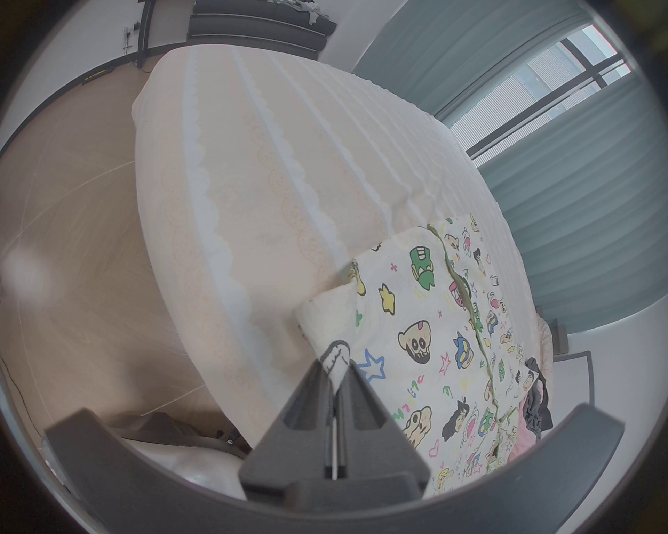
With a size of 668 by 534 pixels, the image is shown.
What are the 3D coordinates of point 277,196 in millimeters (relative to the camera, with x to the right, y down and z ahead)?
(-42, -53, 126)

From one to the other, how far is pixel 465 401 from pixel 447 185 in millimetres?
409

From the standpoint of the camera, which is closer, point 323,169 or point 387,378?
point 387,378

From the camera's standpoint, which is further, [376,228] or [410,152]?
[410,152]

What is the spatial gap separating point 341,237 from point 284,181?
64 mm

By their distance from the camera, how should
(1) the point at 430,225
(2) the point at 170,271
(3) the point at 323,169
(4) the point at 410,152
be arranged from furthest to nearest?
(4) the point at 410,152
(1) the point at 430,225
(3) the point at 323,169
(2) the point at 170,271

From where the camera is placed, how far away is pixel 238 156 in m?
0.120

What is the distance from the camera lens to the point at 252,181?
120 millimetres

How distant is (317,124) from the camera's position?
7.21 inches

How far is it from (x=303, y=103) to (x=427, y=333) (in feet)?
1.032

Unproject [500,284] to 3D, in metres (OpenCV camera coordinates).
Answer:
(0.431, 0.045, 0.362)

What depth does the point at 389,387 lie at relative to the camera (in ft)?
0.376

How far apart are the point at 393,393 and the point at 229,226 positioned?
0.165 meters

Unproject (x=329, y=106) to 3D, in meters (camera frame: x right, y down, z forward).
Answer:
(-0.006, -0.246, 0.219)

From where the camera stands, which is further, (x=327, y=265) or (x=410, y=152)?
(x=410, y=152)

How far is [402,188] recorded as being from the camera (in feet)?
0.731

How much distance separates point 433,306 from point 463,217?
10.05 inches

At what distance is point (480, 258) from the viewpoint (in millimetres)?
304

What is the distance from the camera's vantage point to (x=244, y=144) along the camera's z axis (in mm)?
126

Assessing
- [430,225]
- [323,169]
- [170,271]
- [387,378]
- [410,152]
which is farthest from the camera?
[410,152]

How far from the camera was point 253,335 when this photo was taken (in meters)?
0.094

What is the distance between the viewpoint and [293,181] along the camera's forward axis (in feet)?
0.450

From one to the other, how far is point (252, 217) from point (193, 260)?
0.152 feet
